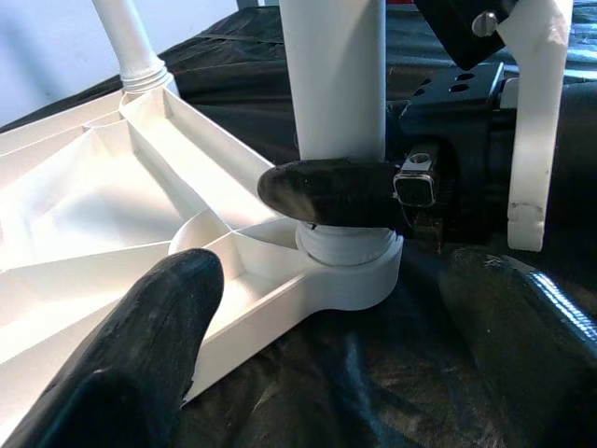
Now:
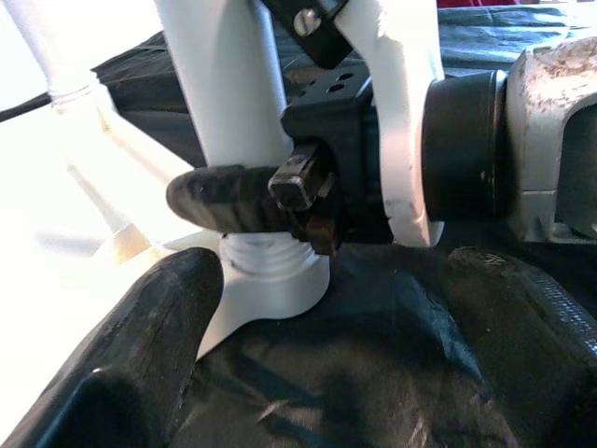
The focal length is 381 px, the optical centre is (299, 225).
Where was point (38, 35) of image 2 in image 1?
[117, 23]
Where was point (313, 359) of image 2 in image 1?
[381, 350]
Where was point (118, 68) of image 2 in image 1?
[182, 56]
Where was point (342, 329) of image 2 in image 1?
[411, 322]
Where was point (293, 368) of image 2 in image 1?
[361, 357]
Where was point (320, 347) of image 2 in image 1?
[388, 339]
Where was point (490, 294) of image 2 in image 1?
on the gripper
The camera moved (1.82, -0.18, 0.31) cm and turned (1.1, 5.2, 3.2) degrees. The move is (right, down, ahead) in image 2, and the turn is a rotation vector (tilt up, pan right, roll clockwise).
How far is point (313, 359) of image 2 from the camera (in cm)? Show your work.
Match in image 1: (381, 350)
Lens distortion: small
With the camera's turn undone = (381, 350) rotated by (-1.1, -5.2, -3.2) degrees = (353, 352)
Disparity in x = 353 - 313 = 40 px
Pixels from centre = 353 - 299 = 54 px
Depth = (focal length * move right - pixels from centre * move ahead) / disparity = (381 * 1.82 - 54 * 0.31) / 40 = (693.42 - 16.74) / 40 = 676.68 / 40 = 16.9 cm
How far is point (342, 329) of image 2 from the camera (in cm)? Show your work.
Match in image 1: (411, 322)
Lens distortion: small
With the camera's turn undone = (411, 322) rotated by (-1.1, -5.2, -3.2) degrees = (380, 322)
Disparity in x = 380 - 342 = 38 px
Pixels from centre = 380 - 299 = 81 px
Depth = (focal length * move right - pixels from centre * move ahead) / disparity = (381 * 1.82 - 81 * 0.31) / 38 = (693.42 - 25.11) / 38 = 668.31 / 38 = 17.6 cm
